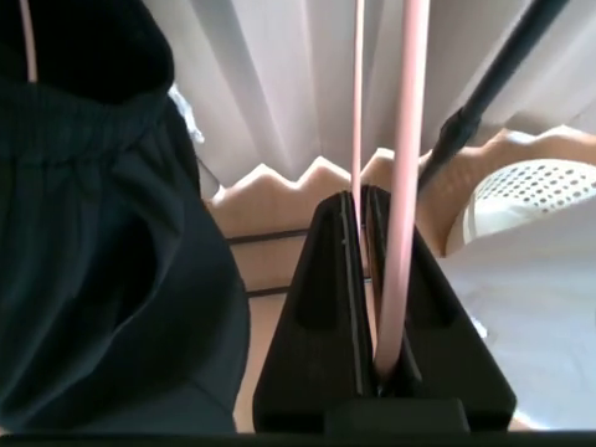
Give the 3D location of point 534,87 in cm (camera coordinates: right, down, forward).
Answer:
(57.0, -32.8, 93.0)

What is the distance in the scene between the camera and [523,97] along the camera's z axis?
38.63 inches

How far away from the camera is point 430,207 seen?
4.128 feet

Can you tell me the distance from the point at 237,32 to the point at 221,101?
0.263 m

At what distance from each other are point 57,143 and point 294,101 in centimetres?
71.2

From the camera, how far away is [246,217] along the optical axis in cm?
130.0

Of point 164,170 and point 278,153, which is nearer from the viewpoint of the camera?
point 164,170

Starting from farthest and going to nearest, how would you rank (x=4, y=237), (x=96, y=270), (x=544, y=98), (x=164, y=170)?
(x=544, y=98) > (x=164, y=170) > (x=96, y=270) > (x=4, y=237)

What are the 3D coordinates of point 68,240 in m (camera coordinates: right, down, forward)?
(-0.119, 0.009, 0.220)

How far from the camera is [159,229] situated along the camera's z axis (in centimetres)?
27.3

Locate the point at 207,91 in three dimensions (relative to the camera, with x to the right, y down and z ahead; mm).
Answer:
(-181, -270, 842)

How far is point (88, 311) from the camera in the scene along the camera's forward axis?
0.755 ft

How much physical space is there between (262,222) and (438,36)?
2.454ft

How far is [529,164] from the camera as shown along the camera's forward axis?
0.962 m

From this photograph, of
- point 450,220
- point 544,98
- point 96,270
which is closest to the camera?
point 96,270

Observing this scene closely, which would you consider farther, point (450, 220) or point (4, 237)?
point (450, 220)

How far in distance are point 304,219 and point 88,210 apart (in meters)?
1.053

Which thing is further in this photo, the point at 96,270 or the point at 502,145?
the point at 502,145

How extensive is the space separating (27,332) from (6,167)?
0.257ft

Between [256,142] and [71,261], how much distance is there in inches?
36.87

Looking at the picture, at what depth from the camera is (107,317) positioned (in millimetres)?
236

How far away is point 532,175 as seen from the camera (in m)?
1.021

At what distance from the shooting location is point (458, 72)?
86.2 cm
